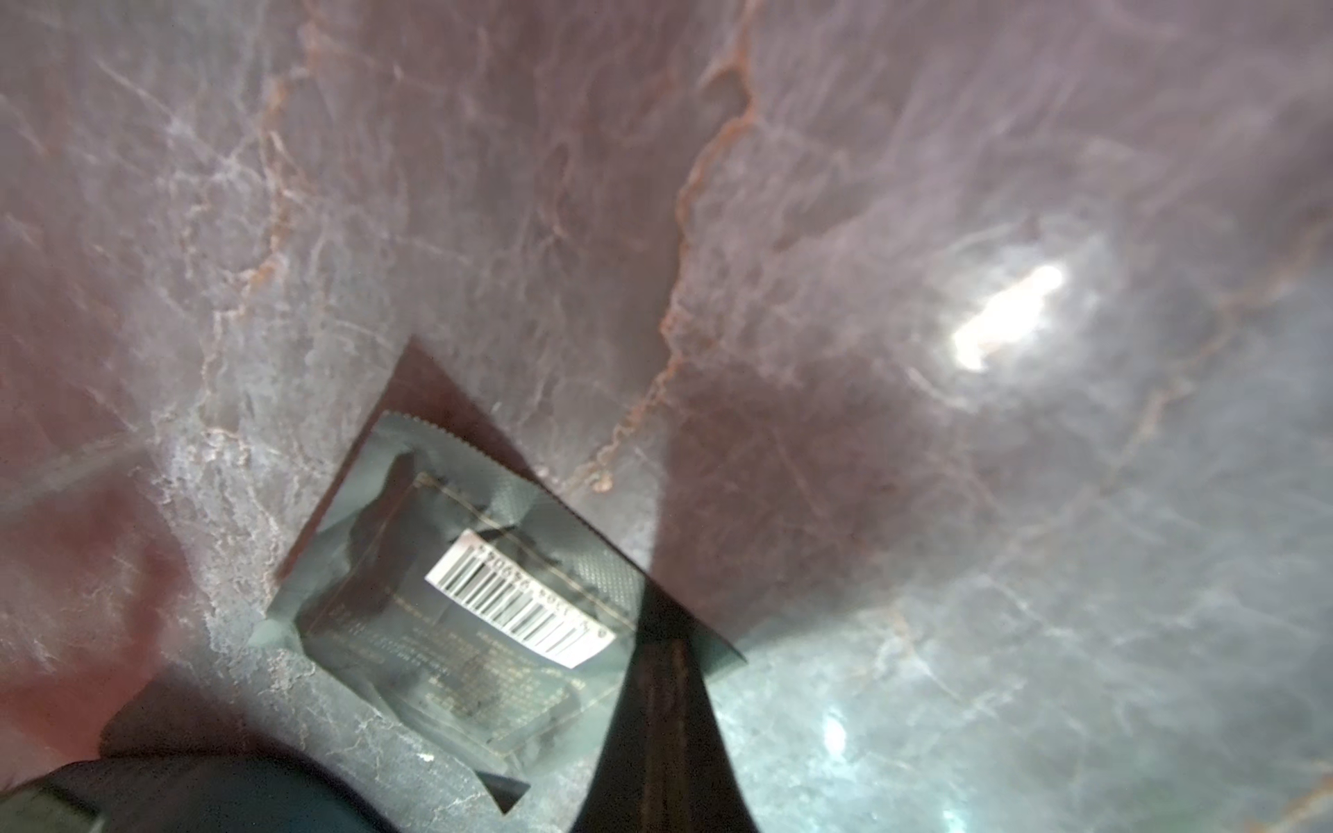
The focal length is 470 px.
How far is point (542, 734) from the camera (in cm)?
11.9
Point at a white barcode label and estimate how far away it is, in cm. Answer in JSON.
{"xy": [479, 577], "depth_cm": 9.7}
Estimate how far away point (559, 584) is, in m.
0.09
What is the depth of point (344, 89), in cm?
6.1
